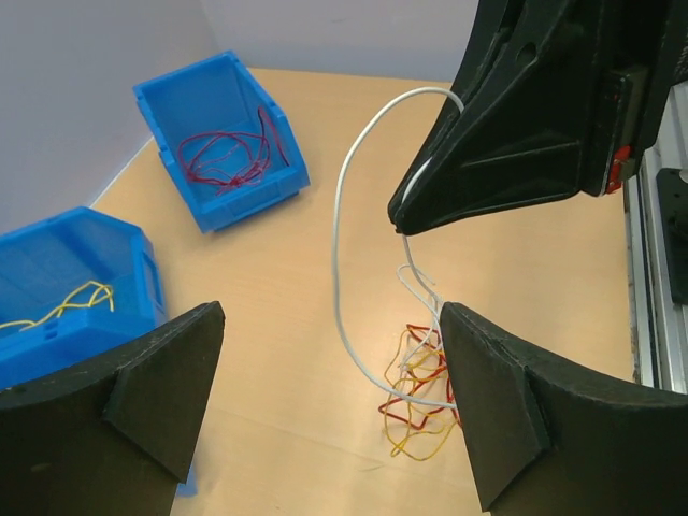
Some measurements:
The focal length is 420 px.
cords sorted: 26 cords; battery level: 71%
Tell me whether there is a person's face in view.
No, there is no face in view.
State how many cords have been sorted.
26 cords
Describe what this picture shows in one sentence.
Black gripper parts are seen over a light wooden-looking table, with a white cord held above a tangle of red and yellow cords and two blue bins nearby holding more cords.
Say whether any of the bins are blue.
Yes, there are blue bins on the table.
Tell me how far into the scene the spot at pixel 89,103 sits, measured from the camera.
589 mm
